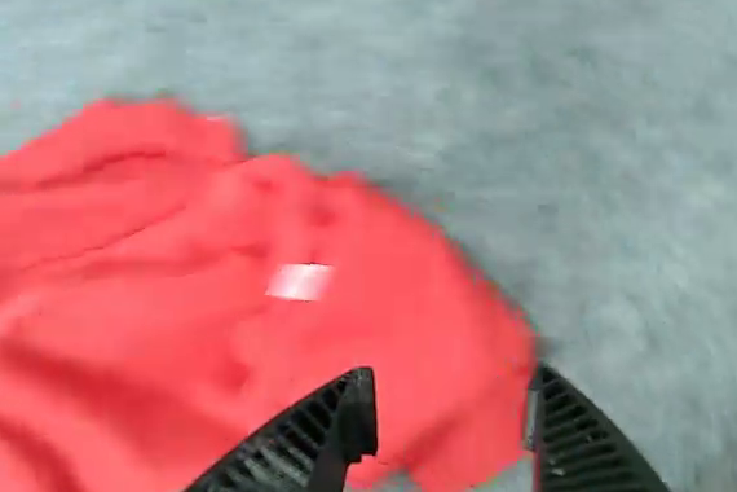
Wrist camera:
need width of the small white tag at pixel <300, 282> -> 16 mm.
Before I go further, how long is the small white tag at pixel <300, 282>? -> 25 mm.
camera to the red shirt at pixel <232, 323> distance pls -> 263 mm.
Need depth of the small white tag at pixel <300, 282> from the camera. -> 264 mm.
